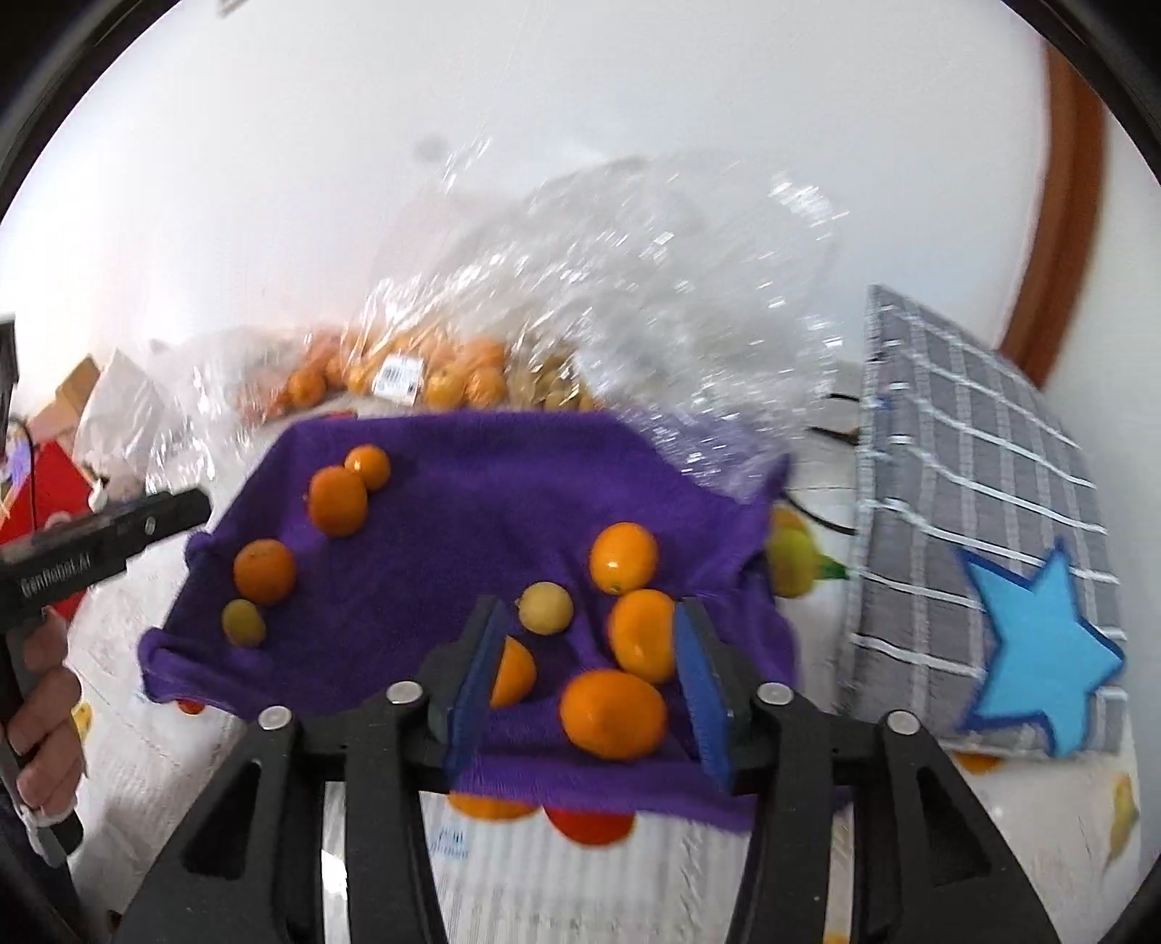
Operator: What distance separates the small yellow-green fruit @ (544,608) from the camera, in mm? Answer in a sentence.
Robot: The small yellow-green fruit @ (544,608) appears at a camera distance of 196 millimeters.
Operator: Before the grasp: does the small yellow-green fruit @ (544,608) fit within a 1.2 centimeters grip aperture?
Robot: No
